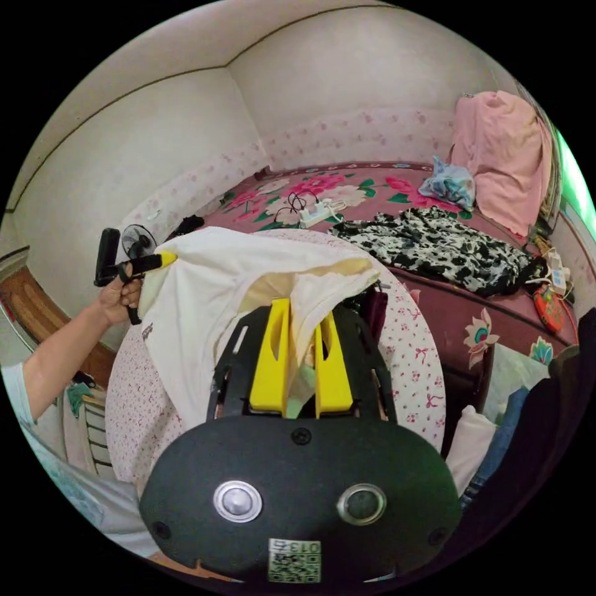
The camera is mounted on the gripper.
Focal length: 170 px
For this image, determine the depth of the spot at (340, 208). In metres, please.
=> ~0.739m
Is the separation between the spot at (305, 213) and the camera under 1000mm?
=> yes
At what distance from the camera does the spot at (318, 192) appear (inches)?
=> ~38.8in
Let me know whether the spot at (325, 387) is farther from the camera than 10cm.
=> no
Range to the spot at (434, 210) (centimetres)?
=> ~48.2cm
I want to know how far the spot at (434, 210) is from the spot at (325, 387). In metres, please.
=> ~0.754m
